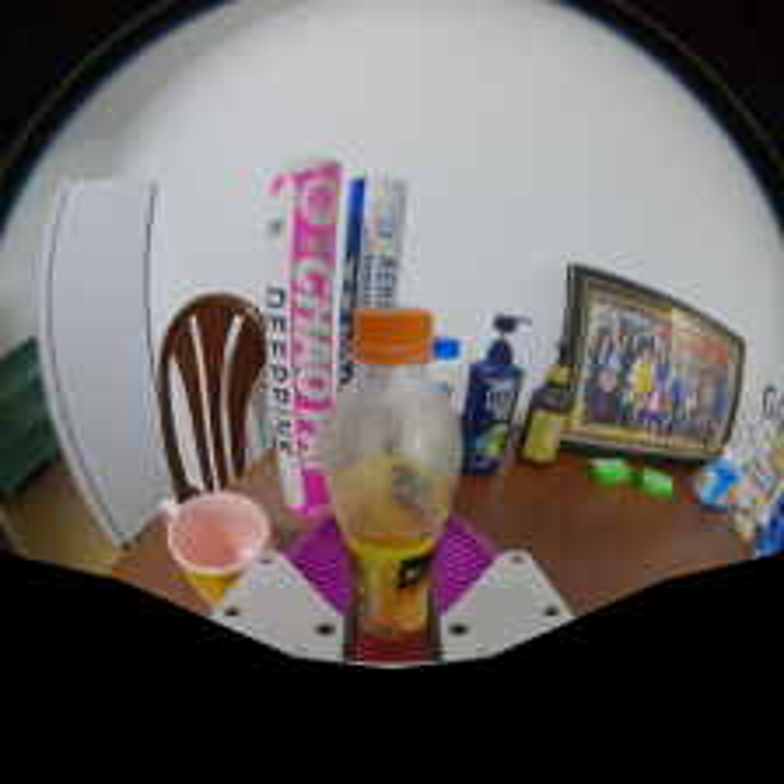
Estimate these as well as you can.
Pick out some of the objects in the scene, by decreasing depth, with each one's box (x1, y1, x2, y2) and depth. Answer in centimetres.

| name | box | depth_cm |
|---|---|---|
| brown wooden chair | [158, 294, 266, 500] | 63.2 |
| dark bottle with yellow label | [518, 343, 570, 466] | 44.0 |
| green wrapped candy | [592, 458, 630, 483] | 42.2 |
| dark blue pump bottle | [462, 315, 532, 476] | 39.1 |
| bottle with blue cap | [427, 336, 466, 413] | 37.5 |
| blue and white tube | [340, 175, 410, 388] | 29.3 |
| pink mug | [161, 494, 276, 606] | 23.5 |
| pink cylindrical tube | [266, 158, 343, 518] | 21.2 |

